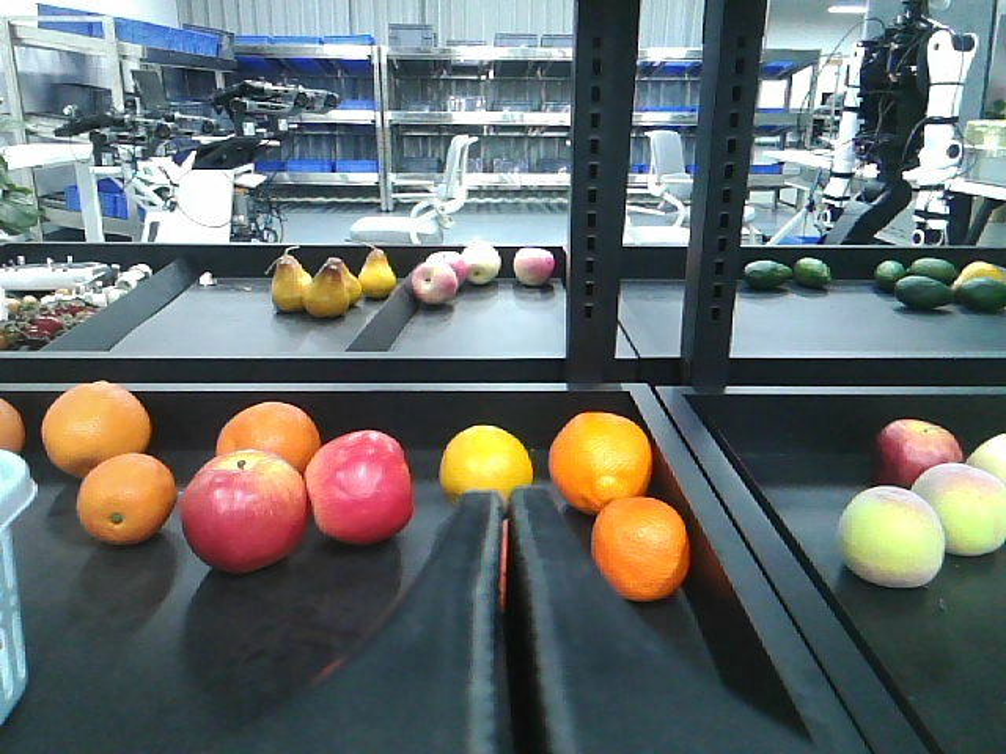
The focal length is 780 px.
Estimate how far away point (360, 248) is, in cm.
153.9
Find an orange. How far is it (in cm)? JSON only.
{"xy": [640, 550], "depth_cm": 55.7}
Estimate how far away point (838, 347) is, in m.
1.189
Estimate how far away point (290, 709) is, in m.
0.064
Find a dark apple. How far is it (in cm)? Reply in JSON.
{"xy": [242, 506], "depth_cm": 58.3}
